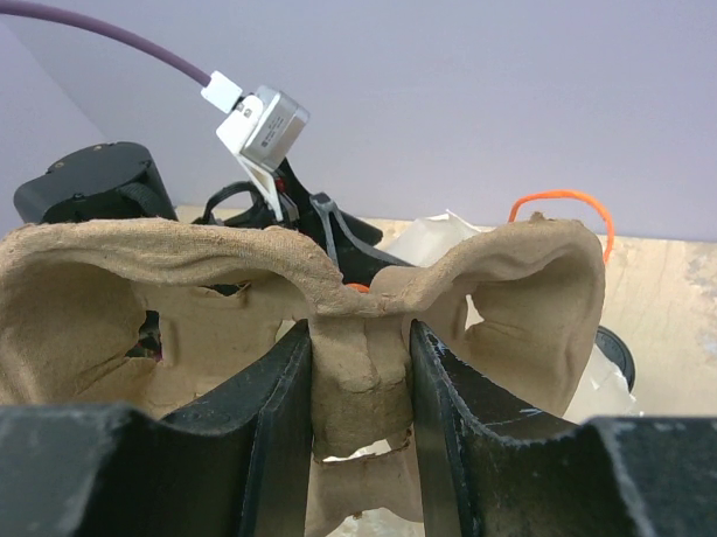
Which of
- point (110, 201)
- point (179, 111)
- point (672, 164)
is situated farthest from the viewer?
point (179, 111)

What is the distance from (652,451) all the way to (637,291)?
643 millimetres

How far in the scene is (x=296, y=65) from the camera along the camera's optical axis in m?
0.554

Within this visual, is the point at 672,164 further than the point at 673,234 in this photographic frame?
No

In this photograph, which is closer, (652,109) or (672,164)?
(652,109)

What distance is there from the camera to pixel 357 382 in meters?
0.124

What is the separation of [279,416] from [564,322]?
0.433 ft

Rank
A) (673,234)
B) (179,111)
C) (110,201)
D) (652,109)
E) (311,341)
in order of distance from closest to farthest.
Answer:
(311,341) → (110,201) → (652,109) → (673,234) → (179,111)

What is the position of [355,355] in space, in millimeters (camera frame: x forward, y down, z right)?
(128, 24, -1)

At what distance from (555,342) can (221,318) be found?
0.127 metres

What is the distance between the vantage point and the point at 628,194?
56.6 centimetres

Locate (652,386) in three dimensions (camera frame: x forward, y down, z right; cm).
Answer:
(51.4, 13.7, 33.8)

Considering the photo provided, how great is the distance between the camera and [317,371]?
128 mm

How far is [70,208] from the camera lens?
229 mm

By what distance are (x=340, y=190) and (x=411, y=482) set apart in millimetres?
621

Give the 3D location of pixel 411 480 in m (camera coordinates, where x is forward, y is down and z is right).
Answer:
(0.141, 0.066, 0.016)

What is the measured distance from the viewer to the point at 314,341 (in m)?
0.131

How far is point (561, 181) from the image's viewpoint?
582 millimetres

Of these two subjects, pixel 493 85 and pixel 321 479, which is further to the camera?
pixel 493 85

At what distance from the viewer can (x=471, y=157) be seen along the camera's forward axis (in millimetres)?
594

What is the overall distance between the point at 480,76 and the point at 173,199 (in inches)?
25.39

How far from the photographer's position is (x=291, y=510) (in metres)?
0.097

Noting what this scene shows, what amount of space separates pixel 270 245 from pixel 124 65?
2.184 ft
